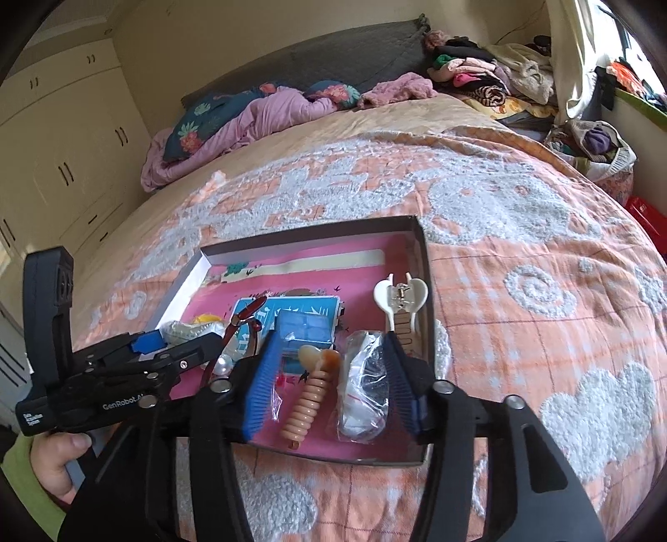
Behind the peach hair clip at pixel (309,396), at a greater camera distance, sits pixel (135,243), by 497 mm.
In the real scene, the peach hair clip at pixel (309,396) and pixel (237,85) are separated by 2264 mm, point to point.
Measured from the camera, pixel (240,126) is 1217 mm away.
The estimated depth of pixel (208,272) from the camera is 350 mm.
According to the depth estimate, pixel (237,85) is 1560 mm from the camera.
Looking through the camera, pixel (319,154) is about 616 mm away.
